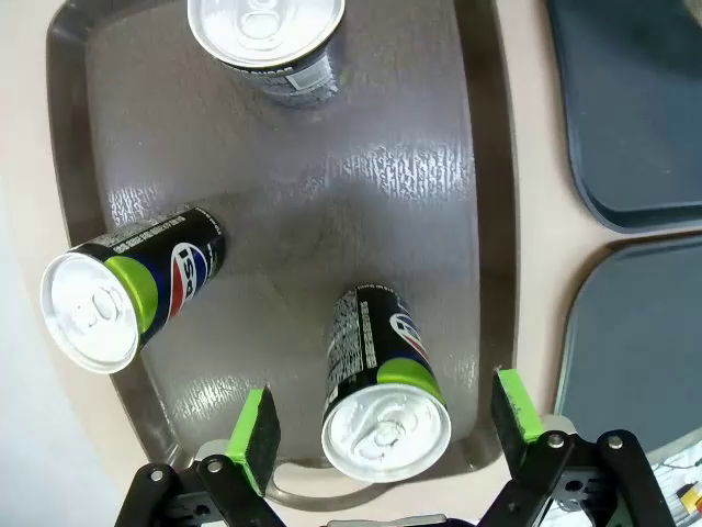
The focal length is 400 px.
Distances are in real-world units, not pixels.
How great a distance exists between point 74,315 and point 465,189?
0.727ft

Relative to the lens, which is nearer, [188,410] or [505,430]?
[505,430]

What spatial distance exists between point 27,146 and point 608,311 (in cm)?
47.0

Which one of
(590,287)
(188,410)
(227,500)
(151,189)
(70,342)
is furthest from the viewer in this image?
(188,410)

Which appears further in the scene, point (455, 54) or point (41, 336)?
point (41, 336)

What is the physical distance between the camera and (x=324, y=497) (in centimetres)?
28.3

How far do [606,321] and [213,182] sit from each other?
1.003ft

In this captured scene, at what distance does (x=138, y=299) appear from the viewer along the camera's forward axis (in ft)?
0.45

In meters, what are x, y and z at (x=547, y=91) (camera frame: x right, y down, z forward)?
(0.130, -0.116, 0.221)

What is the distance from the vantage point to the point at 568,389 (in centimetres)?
28.6

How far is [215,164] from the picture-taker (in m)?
0.23

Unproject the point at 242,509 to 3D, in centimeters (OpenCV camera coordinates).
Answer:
(-2.6, 5.8, 8.2)

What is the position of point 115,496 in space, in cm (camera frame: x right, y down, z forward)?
(-26.1, 25.3, 33.5)

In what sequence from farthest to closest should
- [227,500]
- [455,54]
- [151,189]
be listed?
[151,189], [455,54], [227,500]

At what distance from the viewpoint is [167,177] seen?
0.23 metres

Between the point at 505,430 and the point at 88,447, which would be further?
the point at 88,447

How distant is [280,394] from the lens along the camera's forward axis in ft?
0.92

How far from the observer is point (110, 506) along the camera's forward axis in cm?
34.3

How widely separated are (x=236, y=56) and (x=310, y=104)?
0.11 meters

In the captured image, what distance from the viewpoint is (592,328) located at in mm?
271

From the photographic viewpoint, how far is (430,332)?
26.5cm

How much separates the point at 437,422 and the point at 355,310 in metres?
0.09

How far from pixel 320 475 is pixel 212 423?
3.87 inches
